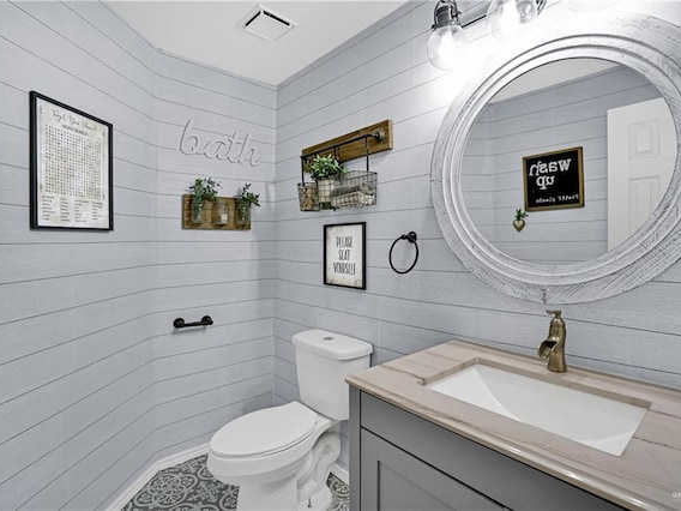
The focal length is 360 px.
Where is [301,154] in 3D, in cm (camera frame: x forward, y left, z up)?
(236, 25, 65)

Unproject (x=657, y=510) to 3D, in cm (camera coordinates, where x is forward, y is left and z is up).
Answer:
(54, -49, -39)

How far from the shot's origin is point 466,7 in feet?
4.71

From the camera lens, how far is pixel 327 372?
1821mm

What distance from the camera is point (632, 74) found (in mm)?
1028

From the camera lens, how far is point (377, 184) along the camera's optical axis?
6.00ft

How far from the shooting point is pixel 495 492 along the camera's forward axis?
76cm

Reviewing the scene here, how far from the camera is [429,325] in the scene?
1588 millimetres

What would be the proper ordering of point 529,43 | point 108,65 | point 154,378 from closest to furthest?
point 529,43 < point 108,65 < point 154,378

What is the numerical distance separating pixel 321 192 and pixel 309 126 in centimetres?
60

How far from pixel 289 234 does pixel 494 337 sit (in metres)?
1.52

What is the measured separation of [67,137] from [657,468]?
215cm

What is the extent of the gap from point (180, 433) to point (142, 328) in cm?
72

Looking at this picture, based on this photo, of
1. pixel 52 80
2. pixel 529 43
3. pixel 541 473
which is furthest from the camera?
pixel 52 80

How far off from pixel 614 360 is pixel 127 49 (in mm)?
2518

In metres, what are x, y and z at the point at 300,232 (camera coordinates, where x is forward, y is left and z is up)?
(2.37, 0.25, 0.15)

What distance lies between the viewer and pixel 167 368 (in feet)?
7.26

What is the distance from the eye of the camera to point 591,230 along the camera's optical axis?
43.5 inches

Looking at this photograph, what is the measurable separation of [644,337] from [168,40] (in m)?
2.56

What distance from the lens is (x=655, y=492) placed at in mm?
569

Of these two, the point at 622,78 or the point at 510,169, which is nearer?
the point at 622,78

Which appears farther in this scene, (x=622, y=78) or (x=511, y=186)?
(x=511, y=186)

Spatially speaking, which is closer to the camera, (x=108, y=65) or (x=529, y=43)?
(x=529, y=43)
